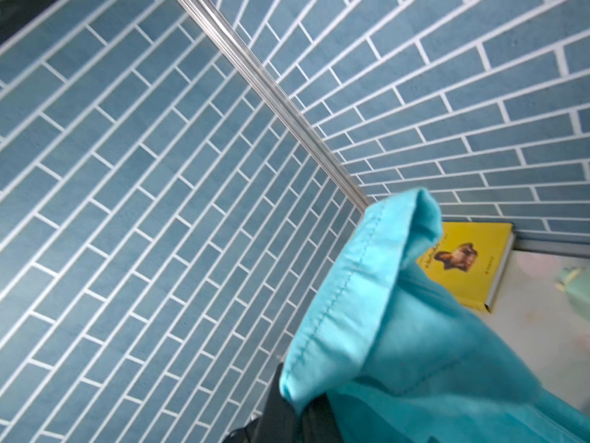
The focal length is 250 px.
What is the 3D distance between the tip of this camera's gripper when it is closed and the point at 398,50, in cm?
42.3

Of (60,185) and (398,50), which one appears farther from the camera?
(60,185)

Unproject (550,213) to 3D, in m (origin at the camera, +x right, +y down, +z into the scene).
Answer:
(0.439, -0.012, 0.440)

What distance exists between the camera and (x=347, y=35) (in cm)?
39.4

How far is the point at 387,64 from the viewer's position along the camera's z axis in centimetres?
39.6

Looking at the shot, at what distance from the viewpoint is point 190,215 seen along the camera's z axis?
51.5 cm

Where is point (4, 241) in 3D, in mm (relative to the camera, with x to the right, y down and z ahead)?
(-456, 29, 376)

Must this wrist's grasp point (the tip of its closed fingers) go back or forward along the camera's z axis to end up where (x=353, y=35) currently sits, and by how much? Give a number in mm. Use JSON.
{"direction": "forward", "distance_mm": 295}

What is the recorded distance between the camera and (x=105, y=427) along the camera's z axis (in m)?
0.453

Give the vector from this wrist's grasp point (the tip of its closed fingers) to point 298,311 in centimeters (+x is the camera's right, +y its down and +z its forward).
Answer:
(1.2, 17.9, 58.6)

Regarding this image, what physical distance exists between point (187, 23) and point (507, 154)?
61.7cm

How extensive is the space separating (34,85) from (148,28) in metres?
0.208

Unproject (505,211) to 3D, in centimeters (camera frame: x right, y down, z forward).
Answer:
(40.5, -1.8, 49.1)

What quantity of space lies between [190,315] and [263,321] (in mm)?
182

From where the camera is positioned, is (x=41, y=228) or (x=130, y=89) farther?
(x=130, y=89)

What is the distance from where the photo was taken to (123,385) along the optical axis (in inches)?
18.30

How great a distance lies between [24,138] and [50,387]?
39.0 cm

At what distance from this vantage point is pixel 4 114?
372mm

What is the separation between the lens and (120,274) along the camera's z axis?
456 millimetres

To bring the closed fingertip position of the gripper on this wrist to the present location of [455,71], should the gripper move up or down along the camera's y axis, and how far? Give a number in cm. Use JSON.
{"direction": "up", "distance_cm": 24.5}

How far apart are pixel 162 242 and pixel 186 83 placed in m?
0.300

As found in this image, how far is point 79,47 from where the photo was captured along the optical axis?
415mm

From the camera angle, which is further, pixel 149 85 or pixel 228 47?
pixel 228 47

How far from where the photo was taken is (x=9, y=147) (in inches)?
14.80
